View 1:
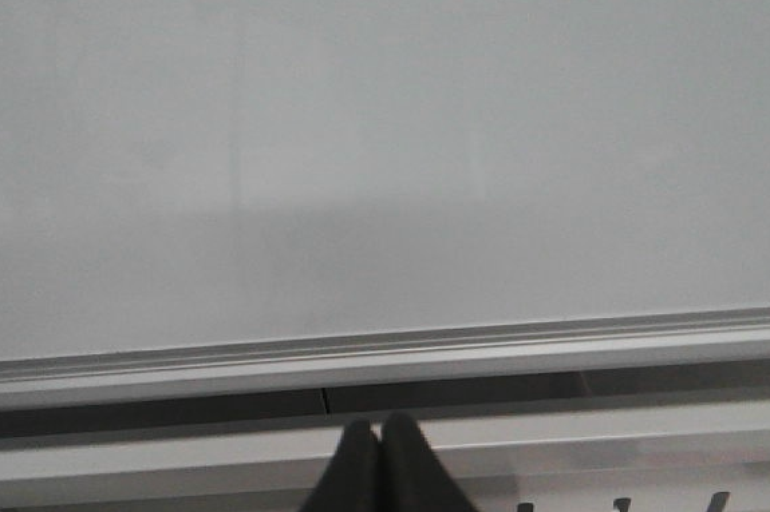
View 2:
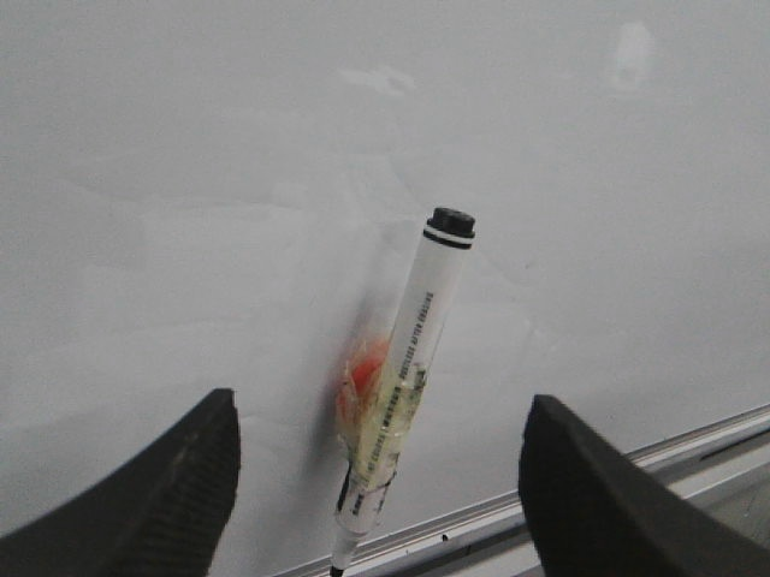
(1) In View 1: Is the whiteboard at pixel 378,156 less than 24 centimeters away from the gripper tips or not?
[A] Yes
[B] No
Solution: [A] Yes
